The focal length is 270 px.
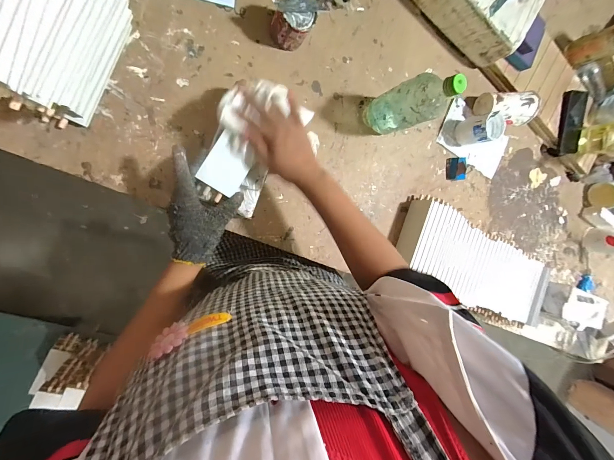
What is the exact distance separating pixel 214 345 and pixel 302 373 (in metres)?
0.084

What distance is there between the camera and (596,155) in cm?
93.1

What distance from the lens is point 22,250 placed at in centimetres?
106.5

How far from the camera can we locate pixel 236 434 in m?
0.176

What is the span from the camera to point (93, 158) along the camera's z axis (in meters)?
0.431

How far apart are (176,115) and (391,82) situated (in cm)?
46.9

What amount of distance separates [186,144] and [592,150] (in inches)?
49.39

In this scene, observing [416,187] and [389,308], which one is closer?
[389,308]

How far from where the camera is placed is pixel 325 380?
204mm

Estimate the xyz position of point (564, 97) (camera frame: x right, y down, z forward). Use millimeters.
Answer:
(770, -397, 814)

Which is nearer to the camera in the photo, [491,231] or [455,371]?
[455,371]

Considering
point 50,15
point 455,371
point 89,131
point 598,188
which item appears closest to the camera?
point 455,371

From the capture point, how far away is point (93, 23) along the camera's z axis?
0.343 metres

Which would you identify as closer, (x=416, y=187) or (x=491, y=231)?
(x=416, y=187)

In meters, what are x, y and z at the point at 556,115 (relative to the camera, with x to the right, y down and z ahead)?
(0.753, -0.346, 0.822)

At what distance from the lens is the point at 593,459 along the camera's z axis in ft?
0.552

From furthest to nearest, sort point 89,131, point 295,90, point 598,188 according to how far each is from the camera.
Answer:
point 598,188
point 295,90
point 89,131

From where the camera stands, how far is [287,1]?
0.448m

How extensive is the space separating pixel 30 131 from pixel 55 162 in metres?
0.051

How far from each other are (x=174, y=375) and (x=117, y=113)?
16.80 inches

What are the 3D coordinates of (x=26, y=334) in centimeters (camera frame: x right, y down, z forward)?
(-105.8, 39.6, 102.6)

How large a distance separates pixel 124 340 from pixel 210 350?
0.211 meters

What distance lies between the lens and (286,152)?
0.418 meters
